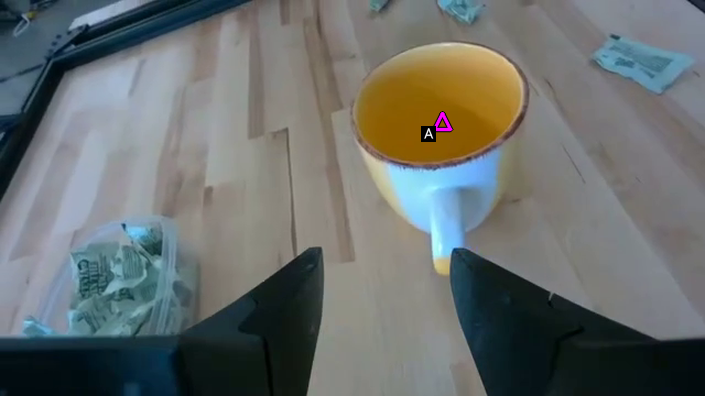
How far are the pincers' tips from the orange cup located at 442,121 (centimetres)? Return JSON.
{"result_cm": 13}

